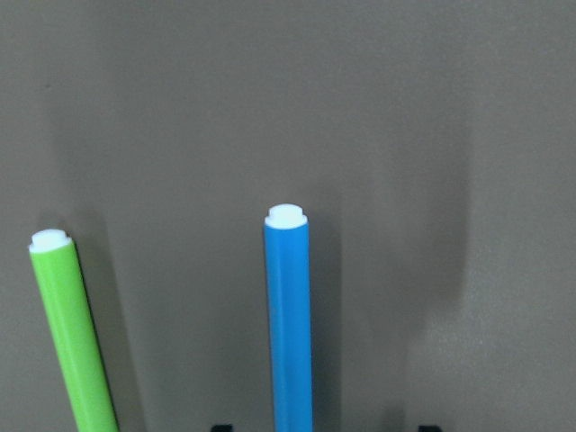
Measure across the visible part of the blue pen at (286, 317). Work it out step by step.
Physical span: about 1.5 cm
Opposite edges: (269, 318), (308, 317)
Apparent span = sqrt((308 - 269)^2 + (318 - 317)^2) = 39 px
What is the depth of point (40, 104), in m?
0.158
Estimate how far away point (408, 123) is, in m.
0.144
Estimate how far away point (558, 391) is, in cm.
16.1
